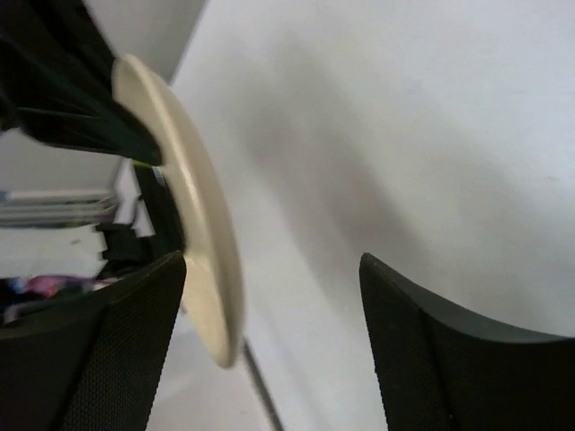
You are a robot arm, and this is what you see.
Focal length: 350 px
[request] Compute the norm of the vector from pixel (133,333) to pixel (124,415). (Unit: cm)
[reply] 2.1 centimeters
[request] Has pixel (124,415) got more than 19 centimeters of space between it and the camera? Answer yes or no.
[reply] No
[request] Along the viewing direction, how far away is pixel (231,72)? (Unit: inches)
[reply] 19.7 inches
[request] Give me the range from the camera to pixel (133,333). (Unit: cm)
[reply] 9.9 centimeters
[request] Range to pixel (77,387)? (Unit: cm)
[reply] 7.3 centimeters
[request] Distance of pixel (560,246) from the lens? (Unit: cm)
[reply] 23.8 centimeters
